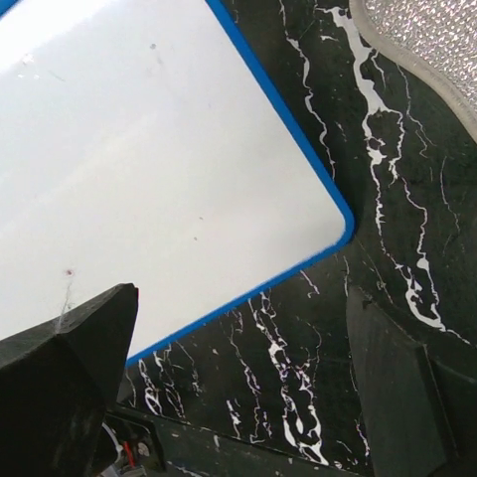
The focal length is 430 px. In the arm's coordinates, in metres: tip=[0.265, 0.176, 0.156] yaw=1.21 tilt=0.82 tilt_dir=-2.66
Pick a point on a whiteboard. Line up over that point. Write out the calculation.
Whiteboard: at (85, 161)
Spot straight below the gripper: (393, 205)
Offset right in the image ≈ -0.138 m
Offset up in the image ≈ 0.027 m
Image right, in the arm's axes = (cos(yaw), sin(yaw)) = (cos(1.21), sin(1.21)) = (0.353, 0.936)
Image up, in the arm's axes = (-sin(yaw), cos(yaw)) = (-0.936, 0.353)
Move = offset right × image right + offset up × image up = -0.138 × (0.353, 0.936) + 0.027 × (-0.936, 0.353) = (-0.074, -0.120) m
Target = tip + move = (0.265, 0.176) + (-0.074, -0.120) = (0.191, 0.056) m
Distance to move = √((-0.074)² + (-0.120)²) = 0.141 m
Lined up before moving (within 0.02 m)? 0.141 ≥ 0.02, so no
